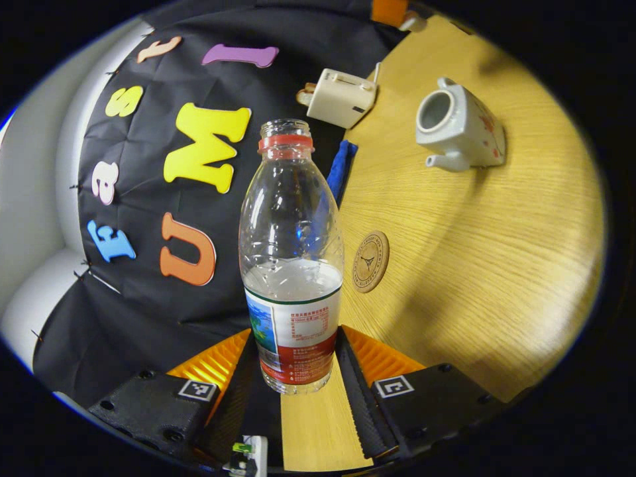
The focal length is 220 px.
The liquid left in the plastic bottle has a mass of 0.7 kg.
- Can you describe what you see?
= I see a clear plastic bottle with a label between my gripper's fingers, with a light wooden table, pale ceramic vessels, a round wooden disc and a black cloth bearing colorful letters behind it.
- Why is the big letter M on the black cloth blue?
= The big letter M isn't blue; it is yellow.
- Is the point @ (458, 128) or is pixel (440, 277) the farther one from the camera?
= pixel (440, 277)
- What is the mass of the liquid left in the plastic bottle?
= The liquid left in the plastic bottle has a mass of 0.7 kg.
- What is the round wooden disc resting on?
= The round wooden disc is resting on the wood-grain tabletop.
